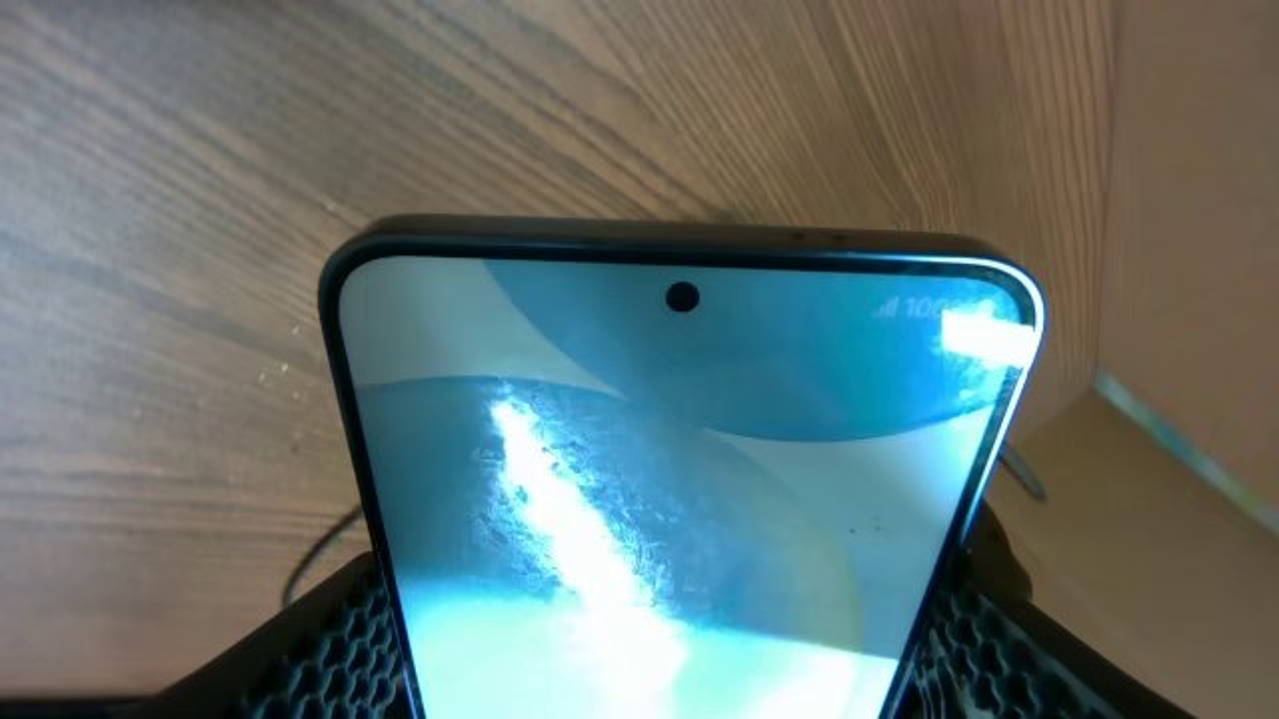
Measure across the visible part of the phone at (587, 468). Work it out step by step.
Physical size ~ 7.3 cm
Opposite edges: (356, 468), (990, 468)
Apparent size = 990 - 356 = 634 px
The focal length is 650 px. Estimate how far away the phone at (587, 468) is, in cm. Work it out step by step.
Distance from the camera = focal length * physical size / apparent size = 650 * 7.3 / 634 = 7.5 cm
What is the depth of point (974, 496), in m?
0.076
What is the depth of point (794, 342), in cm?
6.7
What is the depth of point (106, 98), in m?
0.204
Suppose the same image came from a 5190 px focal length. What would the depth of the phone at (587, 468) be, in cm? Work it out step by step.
Distance from the camera = focal length * physical size / apparent size = 5190 * 7.3 / 634 = 59.8 cm
